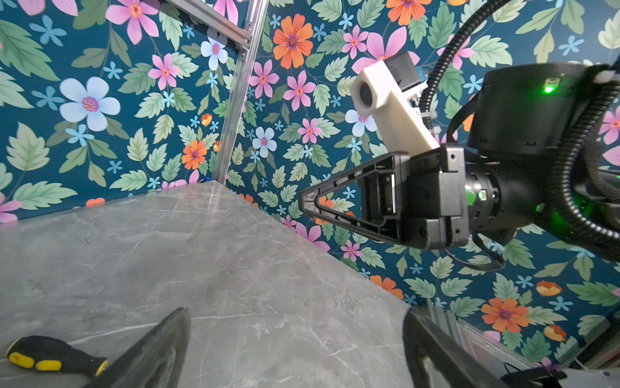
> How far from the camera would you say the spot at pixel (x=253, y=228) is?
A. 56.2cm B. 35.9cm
A. 56.2cm
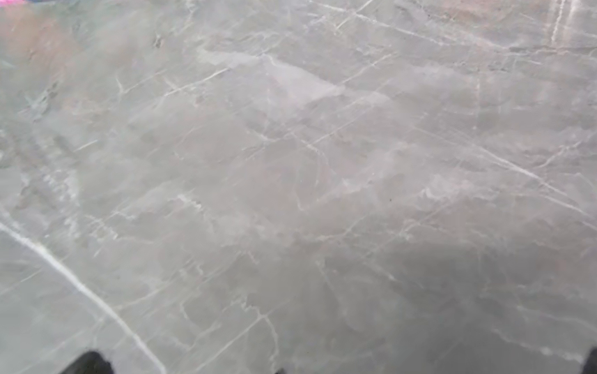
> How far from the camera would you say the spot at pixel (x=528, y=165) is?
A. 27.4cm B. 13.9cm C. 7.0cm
A. 27.4cm
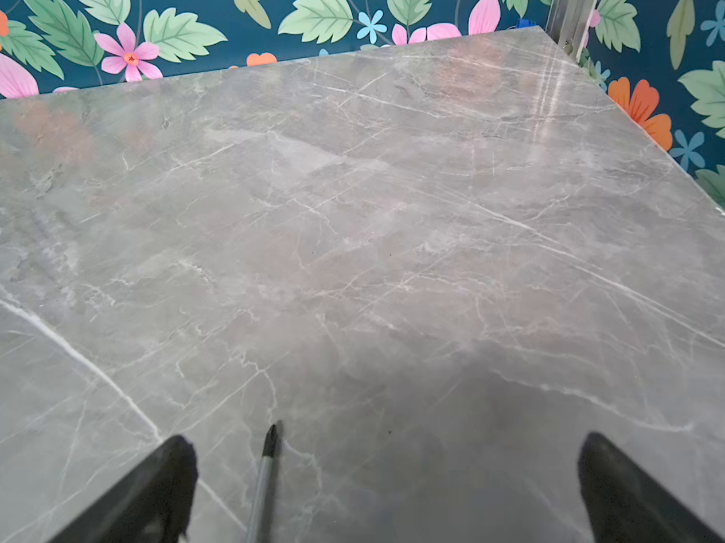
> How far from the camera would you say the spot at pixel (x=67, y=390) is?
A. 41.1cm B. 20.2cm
B. 20.2cm
